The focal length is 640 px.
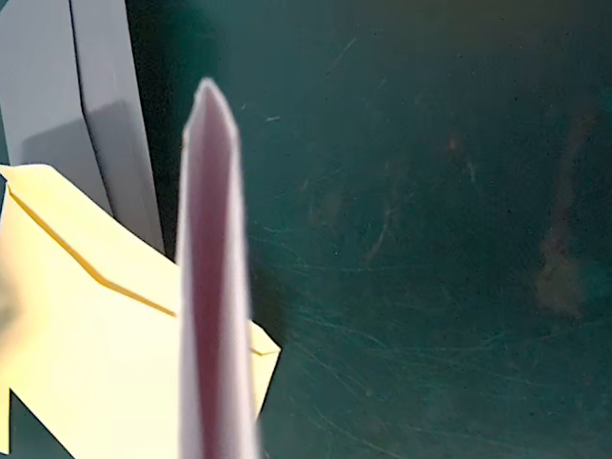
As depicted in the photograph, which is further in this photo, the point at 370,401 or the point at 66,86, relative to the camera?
the point at 66,86

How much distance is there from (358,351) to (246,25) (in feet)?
0.447

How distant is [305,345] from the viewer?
0.246 metres

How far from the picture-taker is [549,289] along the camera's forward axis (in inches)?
7.95

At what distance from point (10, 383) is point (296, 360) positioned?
211 millimetres

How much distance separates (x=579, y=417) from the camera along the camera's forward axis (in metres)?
0.193

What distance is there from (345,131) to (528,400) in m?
0.104

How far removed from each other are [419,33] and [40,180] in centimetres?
20.1

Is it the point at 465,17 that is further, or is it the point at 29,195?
the point at 29,195

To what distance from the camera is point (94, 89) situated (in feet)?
1.089

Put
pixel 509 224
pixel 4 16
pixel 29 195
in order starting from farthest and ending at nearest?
pixel 4 16
pixel 29 195
pixel 509 224

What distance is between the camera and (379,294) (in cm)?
23.2

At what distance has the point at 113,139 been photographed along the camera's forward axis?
31.8 centimetres

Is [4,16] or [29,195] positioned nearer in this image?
[29,195]

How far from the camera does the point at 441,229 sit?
0.222 m

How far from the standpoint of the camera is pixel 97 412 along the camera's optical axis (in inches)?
12.14

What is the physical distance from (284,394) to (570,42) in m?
0.141

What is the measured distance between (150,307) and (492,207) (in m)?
0.150

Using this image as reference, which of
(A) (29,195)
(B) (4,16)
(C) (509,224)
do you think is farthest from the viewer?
(B) (4,16)

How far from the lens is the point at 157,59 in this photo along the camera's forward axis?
0.310 m

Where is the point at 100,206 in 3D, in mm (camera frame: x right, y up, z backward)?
(-107, 12, -319)

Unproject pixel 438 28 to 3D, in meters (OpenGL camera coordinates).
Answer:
(0.040, 0.061, -0.231)

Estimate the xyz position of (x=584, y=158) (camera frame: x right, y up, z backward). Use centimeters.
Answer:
(7.5, 1.7, -20.1)
